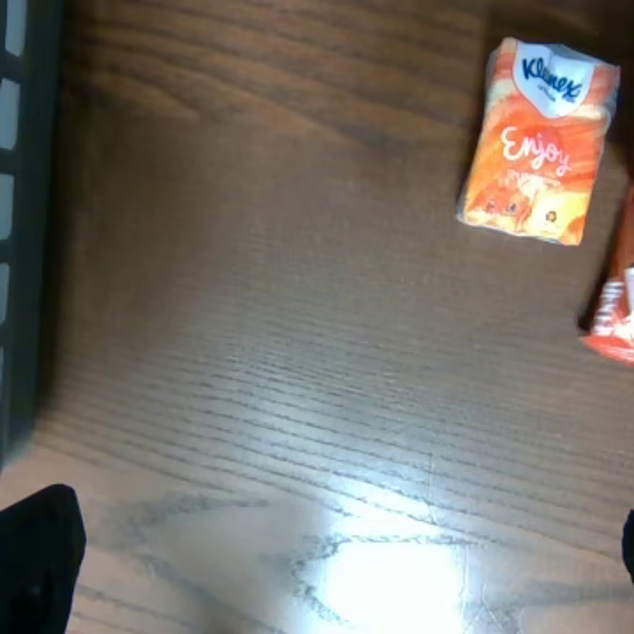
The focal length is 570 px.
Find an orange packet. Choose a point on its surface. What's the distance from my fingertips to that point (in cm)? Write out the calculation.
Where the fingertips would meet: at (344, 519), depth ≈ 9.5 cm
Orange packet: at (550, 87), depth ≈ 22.3 cm
Ahead = object depth - fingertip depth = 22.3 - 9.5 = 12.8 cm
Right of the fingertips ≈ 7.9 cm
Down from the fingertips ≈ -12.4 cm
Straight-line distance = sqrt(ahead^2 + right^2 + down^2) = sqrt(12.8^2 + 7.9^2 + (-12.4)^2) = 19.5 cm
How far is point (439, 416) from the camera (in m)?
0.279
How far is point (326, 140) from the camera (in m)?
0.265
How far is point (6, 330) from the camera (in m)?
0.245
